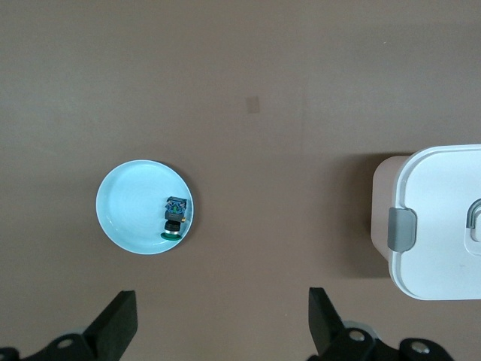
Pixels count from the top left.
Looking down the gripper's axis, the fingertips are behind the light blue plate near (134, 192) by 40.1 centimetres.
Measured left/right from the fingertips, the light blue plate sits 20.1 centimetres left.
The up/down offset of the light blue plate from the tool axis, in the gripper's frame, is 1.1 centimetres up.
